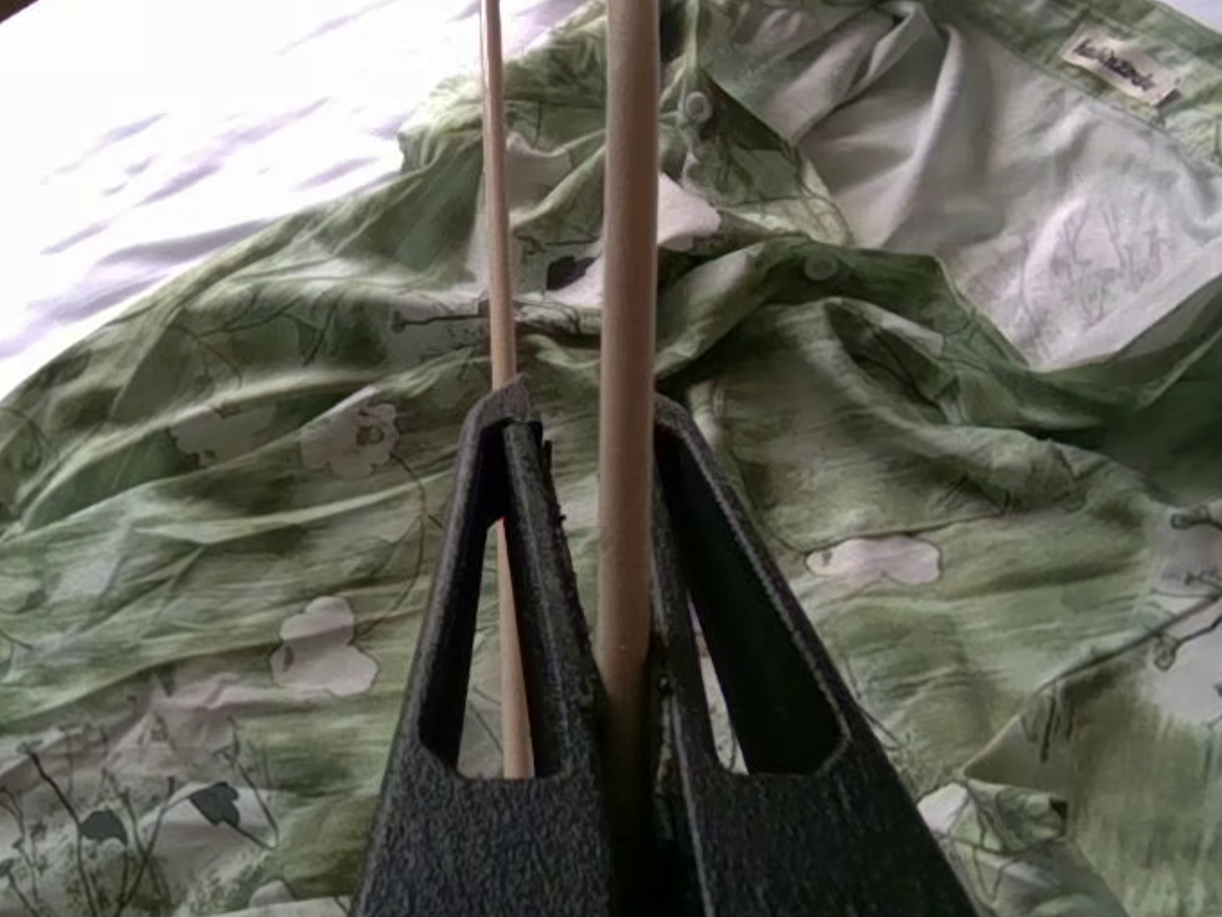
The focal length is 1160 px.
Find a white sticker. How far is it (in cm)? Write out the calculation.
Pixel: (1097, 51)
Opposite edges: (1070, 40), (1174, 92)
Span in pixels = √((1174 - 1070)² + (92 - 40)²) = 116 px
True span ≈ 4.7 cm
Distance from the camera = focal length · true span / span in pixels = 1160 · 4.7 / 116 = 47.0 cm
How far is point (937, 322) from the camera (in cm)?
41.8
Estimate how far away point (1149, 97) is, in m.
0.446
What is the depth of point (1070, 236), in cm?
43.4
